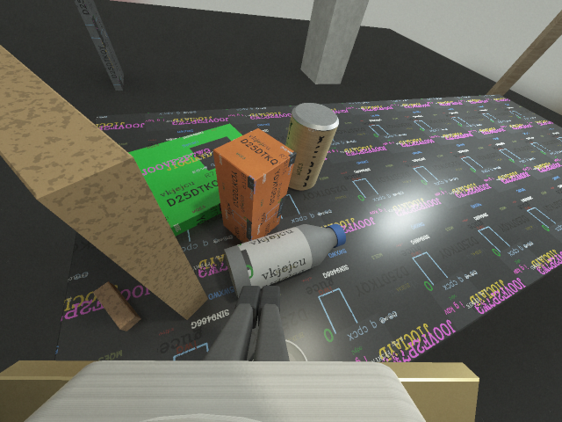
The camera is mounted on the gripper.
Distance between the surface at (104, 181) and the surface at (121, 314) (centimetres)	19
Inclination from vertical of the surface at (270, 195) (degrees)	0
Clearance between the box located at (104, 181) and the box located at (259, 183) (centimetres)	8
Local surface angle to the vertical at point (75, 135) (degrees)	90
